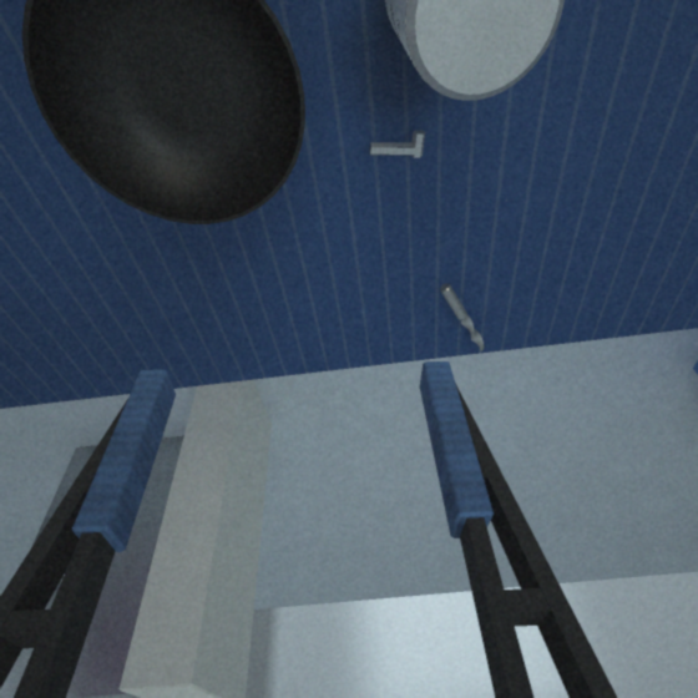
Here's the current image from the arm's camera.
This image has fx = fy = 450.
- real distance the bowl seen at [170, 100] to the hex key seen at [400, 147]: 7 inches
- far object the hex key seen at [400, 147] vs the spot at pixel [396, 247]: The spot at pixel [396, 247]
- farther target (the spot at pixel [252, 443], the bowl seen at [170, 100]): The spot at pixel [252, 443]
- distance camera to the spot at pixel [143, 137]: 13 inches
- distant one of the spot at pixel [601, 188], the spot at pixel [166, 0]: The spot at pixel [601, 188]
